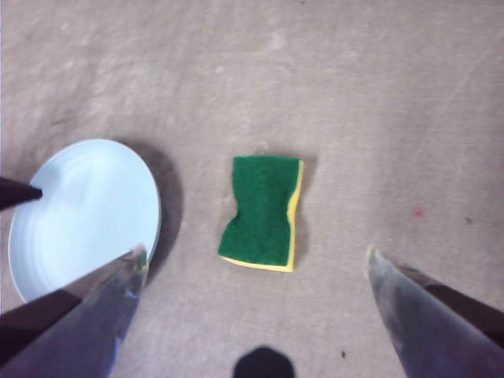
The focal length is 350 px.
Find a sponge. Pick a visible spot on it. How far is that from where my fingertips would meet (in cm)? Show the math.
Where the fingertips would meet: at (258, 256), depth ≈ 13.4 cm
Sponge: at (264, 209), depth ≈ 31.3 cm
Ahead = object depth - fingertip depth = 31.3 - 13.4 = 17.9 cm
Right of the fingertips ≈ 0.5 cm
Down from the fingertips ≈ -0.7 cm
Distance = √(ahead² + right² + down²) = √(17.9² + 0.5² + (-0.7)²) = 17.9 cm
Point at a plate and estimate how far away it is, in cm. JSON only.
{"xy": [83, 216], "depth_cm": 41.7}
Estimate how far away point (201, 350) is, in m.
0.327
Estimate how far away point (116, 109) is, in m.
0.456
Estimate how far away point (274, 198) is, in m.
0.313
